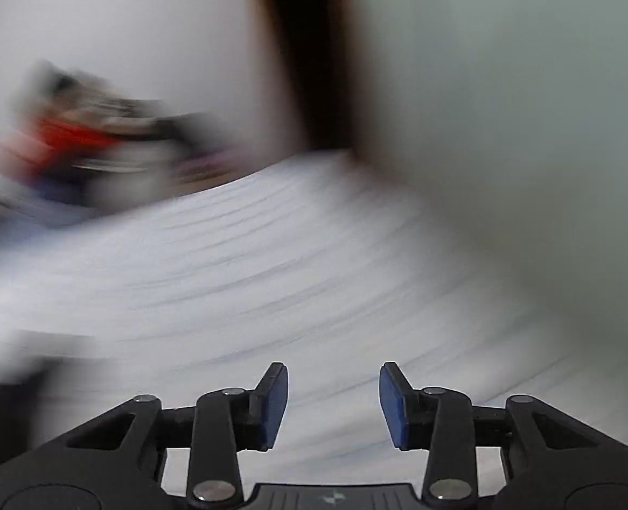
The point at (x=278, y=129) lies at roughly 9 ft from the camera.
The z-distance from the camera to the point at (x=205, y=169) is 8 ft.
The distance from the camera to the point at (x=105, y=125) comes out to 7 ft.
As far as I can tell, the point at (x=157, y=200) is 7 ft from the camera.
